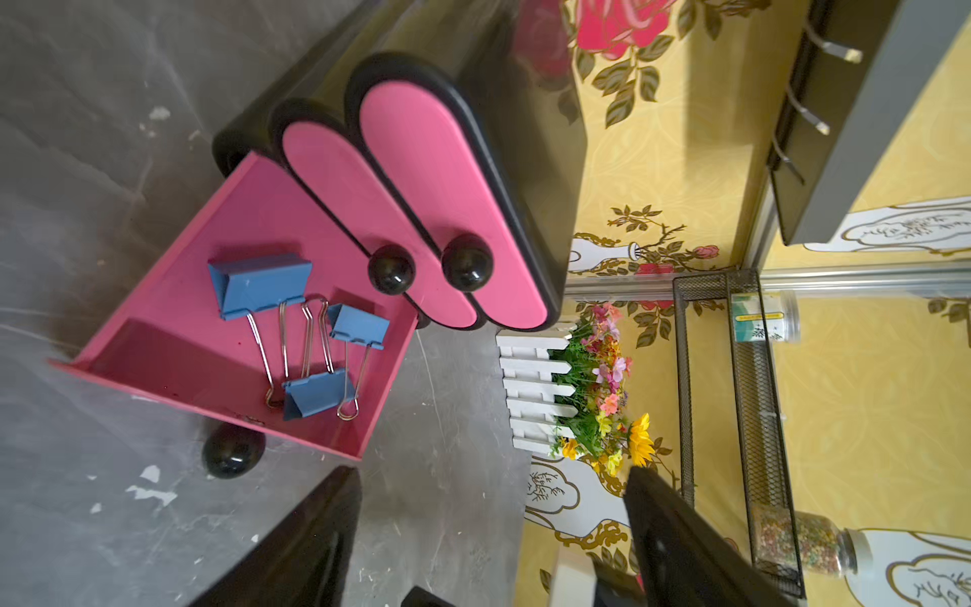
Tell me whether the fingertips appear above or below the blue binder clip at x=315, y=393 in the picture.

Below.

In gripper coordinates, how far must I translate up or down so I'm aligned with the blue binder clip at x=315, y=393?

Down 85 millimeters.

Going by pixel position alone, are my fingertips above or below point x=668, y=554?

Above.

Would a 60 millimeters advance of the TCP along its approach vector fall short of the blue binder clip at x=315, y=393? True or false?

True.

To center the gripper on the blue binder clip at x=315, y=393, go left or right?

Left.

